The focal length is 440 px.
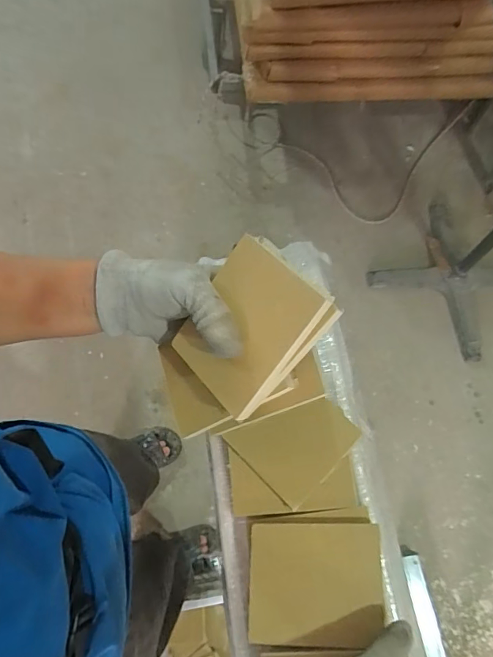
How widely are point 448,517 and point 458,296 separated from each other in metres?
0.632

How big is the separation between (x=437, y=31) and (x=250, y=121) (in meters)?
0.622

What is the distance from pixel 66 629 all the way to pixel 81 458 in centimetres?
16.4

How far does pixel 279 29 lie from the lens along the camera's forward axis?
3.811 ft

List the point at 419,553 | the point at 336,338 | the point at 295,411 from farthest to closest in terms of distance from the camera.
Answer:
1. the point at 419,553
2. the point at 336,338
3. the point at 295,411

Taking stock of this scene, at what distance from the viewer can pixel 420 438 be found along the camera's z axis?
49.24 inches

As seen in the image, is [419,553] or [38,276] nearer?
[38,276]

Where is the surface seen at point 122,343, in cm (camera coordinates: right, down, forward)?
(-38.1, 4.6, 134.4)

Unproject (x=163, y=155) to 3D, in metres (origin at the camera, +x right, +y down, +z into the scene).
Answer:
(-0.292, -0.604, 1.535)

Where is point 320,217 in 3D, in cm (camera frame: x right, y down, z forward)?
(25.0, -37.6, 149.0)

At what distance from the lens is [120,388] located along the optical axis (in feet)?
4.237

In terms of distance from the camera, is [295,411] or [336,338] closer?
[295,411]

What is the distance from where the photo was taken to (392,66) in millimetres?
1240

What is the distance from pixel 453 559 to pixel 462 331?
0.627m

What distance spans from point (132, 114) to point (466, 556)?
1.716 meters

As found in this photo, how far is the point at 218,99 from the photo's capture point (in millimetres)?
1508

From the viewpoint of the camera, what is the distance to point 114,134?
1.532 meters

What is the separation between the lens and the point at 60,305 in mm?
321

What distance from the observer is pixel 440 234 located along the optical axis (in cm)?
140.5

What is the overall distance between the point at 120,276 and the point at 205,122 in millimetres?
1406

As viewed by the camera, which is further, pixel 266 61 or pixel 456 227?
pixel 456 227

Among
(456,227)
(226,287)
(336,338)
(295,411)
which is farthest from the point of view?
(456,227)

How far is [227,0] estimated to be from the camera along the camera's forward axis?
1466mm
